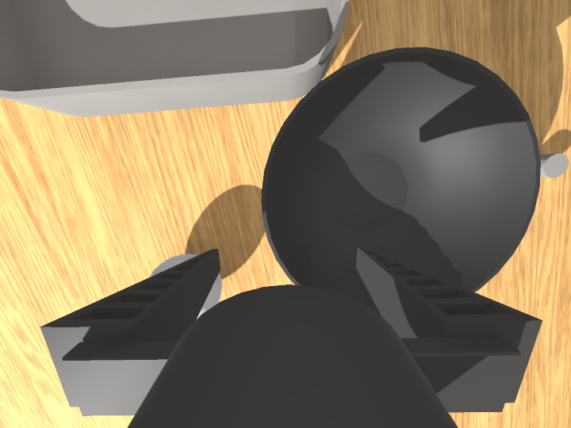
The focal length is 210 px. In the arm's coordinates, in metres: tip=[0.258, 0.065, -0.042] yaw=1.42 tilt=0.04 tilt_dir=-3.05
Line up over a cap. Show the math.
Cap: pixel (553, 165)
Where the gripper would land: (288, 237)
Offset right in the picture ≈ 0.235 m
Offset up in the picture ≈ 0.056 m
Picture right, in the arm's axes = (cos(yaw), sin(yaw)) = (cos(1.42), sin(1.42)) = (0.150, 0.989)
Picture up, in the arm's axes = (-sin(yaw), cos(yaw)) = (-0.989, 0.150)
Move = offset right * picture right + offset up * picture up = 0.235 * (0.150, 0.989) + 0.056 * (-0.989, 0.150) = (-0.020, 0.241) m
Target = tip + move = (0.258, 0.065) + (-0.020, 0.241) = (0.238, 0.306) m
Distance to move = sqrt((-0.020)^2 + 0.241^2) = 0.242 m
Lined up to begin with (within 0.02 m)? 0.242 >= 0.02, so no
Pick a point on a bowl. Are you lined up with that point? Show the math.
Bowl: pixel (402, 172)
Where the gripper would land: (288, 237)
Offset right in the picture ≈ 0.111 m
Offset up in the picture ≈ 0.052 m
Picture right, in the arm's axes = (cos(yaw), sin(yaw)) = (cos(1.42), sin(1.42)) = (0.150, 0.989)
Picture up, in the arm's axes = (-sin(yaw), cos(yaw)) = (-0.989, 0.150)
Move = offset right * picture right + offset up * picture up = 0.111 * (0.150, 0.989) + 0.052 * (-0.989, 0.150) = (-0.035, 0.118) m
Target = tip + move = (0.258, 0.065) + (-0.035, 0.118) = (0.223, 0.183) m
Distance to move = sqrt((-0.035)^2 + 0.118^2) = 0.123 m
Lined up (within 0.02 m)? 0.123 >= 0.02, so no
